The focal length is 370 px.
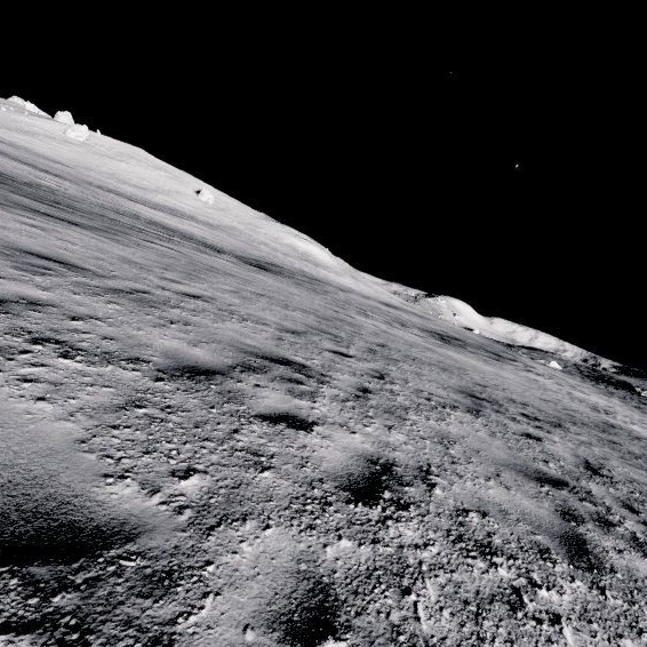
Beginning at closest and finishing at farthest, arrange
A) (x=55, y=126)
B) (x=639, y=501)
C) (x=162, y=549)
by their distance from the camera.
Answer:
(x=162, y=549), (x=639, y=501), (x=55, y=126)

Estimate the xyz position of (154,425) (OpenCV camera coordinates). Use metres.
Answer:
(-1.25, 0.76, 2.71)

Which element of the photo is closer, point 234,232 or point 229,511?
point 229,511

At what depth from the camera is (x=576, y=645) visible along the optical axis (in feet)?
7.28

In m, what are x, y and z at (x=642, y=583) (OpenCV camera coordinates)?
(2.88, 2.35, 3.28)

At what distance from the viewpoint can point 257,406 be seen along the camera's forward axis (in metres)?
3.71

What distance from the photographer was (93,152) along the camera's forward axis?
6432cm

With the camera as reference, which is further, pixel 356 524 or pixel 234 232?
pixel 234 232

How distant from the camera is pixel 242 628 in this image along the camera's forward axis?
1.55 m

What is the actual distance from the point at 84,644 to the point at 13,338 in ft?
9.06

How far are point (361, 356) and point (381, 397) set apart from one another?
2.65 meters

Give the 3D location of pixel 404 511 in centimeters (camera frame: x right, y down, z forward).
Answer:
(64, 150, 290)

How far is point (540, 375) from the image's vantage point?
29.6 meters

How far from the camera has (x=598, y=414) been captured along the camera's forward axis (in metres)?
17.0

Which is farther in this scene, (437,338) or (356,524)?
(437,338)

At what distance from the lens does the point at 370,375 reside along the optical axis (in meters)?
6.90

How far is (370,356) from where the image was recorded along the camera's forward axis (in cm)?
883

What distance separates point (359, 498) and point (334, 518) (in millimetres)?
398

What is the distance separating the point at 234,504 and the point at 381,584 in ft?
3.18

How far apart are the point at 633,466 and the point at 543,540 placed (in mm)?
7157

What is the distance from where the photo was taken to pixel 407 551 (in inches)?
96.3

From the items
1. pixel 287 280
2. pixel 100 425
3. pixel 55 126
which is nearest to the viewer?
pixel 100 425

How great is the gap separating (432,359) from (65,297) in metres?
10.9
